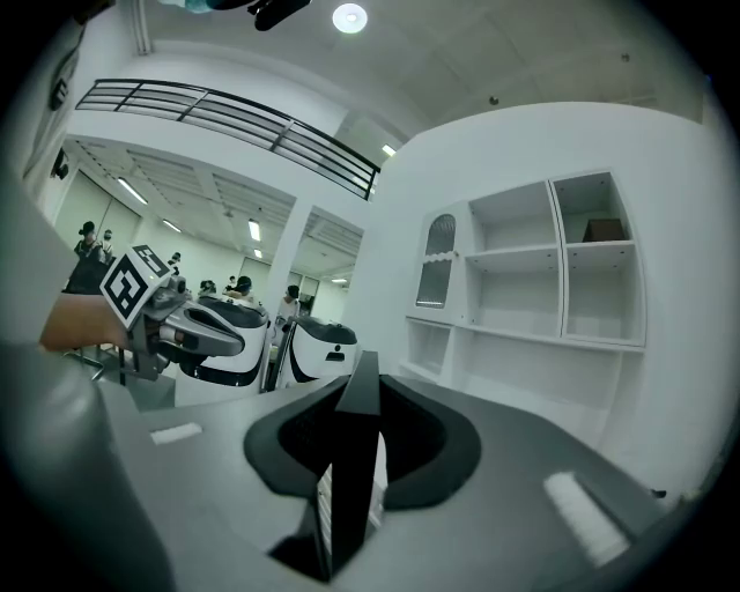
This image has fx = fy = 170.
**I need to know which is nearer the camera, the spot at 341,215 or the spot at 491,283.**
spot at 491,283

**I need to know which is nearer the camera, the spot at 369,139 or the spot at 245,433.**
spot at 245,433

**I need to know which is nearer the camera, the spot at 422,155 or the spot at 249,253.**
spot at 422,155

